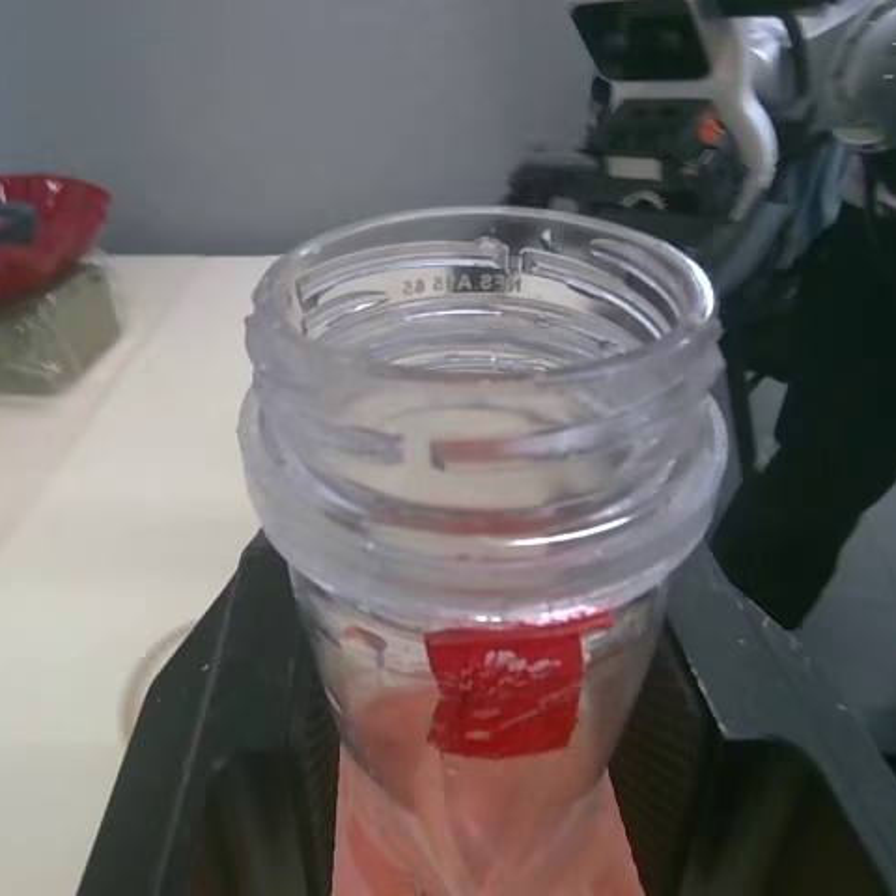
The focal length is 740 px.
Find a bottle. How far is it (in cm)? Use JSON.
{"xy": [462, 633], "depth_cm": 5.5}
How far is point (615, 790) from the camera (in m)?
0.07
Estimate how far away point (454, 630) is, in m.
0.06
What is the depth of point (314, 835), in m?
0.06
